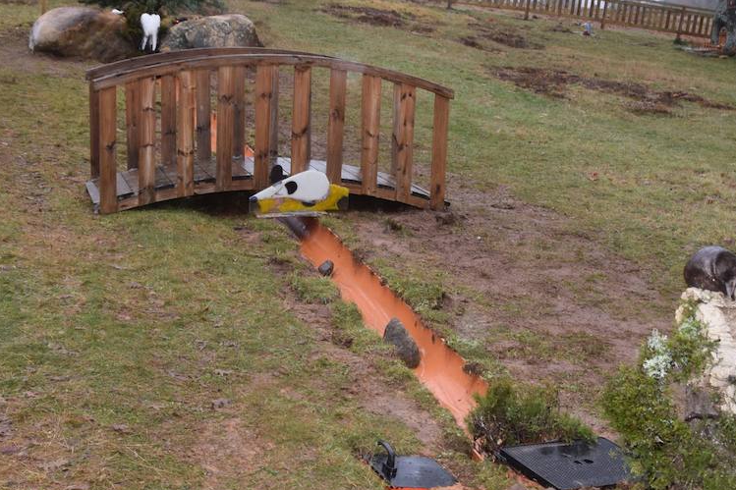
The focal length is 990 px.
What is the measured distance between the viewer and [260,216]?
30.6 ft

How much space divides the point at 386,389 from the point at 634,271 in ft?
12.1

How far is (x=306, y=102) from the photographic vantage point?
9396 millimetres

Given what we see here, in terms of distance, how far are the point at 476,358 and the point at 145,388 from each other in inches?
83.9

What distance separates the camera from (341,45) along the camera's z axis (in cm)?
1943

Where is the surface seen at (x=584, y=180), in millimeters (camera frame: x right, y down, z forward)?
(2663, -797, 12156)

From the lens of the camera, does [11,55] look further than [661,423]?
Yes

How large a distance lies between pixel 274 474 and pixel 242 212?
4926 mm

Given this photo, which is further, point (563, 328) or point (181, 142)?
point (181, 142)

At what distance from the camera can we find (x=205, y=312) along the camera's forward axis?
6951 millimetres

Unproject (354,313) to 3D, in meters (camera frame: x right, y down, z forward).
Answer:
(-0.10, 0.50, 7.20)

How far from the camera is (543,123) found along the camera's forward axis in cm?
1511

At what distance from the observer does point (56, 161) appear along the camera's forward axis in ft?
33.9

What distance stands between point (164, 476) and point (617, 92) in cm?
1531

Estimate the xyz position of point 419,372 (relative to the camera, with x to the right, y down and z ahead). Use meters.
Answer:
(0.35, 0.87, 6.75)

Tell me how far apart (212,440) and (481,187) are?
6805mm

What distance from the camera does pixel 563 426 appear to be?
537 cm

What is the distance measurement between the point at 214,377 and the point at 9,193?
13.2 feet

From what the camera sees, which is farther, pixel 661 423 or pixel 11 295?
pixel 11 295

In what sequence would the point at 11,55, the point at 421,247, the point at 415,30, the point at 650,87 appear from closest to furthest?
the point at 421,247 < the point at 11,55 < the point at 650,87 < the point at 415,30

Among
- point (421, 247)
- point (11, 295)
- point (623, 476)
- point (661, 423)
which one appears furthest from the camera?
point (421, 247)

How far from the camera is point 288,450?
5139 mm

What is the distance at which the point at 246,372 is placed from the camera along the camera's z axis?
6054 mm
